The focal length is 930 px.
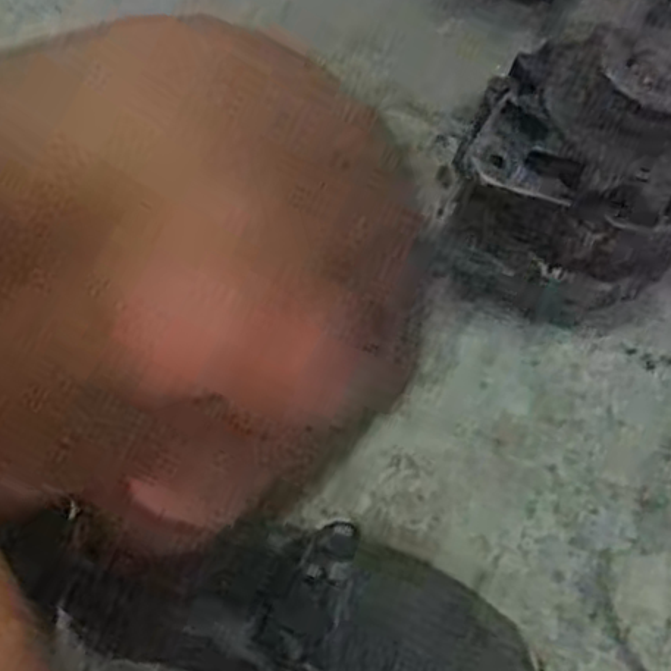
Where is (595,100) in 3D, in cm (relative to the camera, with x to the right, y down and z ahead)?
(17.6, -15.9, 62.4)

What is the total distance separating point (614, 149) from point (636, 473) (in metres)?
0.24

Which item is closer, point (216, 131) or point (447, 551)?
point (216, 131)

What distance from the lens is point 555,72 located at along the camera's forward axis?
639mm

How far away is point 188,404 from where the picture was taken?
230 millimetres

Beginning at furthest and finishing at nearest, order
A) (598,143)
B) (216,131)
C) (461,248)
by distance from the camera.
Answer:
(461,248), (598,143), (216,131)

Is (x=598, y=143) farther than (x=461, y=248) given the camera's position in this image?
No

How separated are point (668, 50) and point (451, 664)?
0.43m

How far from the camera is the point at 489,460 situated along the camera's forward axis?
689 mm

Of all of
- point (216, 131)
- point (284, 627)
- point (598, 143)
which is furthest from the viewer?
point (598, 143)

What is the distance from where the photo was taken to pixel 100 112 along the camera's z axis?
20.9 centimetres

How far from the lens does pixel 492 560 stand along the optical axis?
25.53 inches

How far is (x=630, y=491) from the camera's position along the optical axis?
681 millimetres

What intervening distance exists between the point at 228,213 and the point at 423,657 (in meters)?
0.43

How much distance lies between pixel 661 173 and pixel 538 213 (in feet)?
0.28

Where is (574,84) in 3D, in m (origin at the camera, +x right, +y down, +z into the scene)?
(0.164, -0.173, 0.632)

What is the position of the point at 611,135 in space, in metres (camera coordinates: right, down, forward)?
(0.185, -0.134, 0.620)

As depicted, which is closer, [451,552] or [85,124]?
[85,124]

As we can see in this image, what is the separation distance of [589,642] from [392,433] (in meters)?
0.19

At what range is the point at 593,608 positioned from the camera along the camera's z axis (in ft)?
2.08

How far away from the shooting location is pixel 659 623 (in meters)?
0.63

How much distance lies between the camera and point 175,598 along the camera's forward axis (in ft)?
1.65

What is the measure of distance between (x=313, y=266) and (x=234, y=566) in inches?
13.38
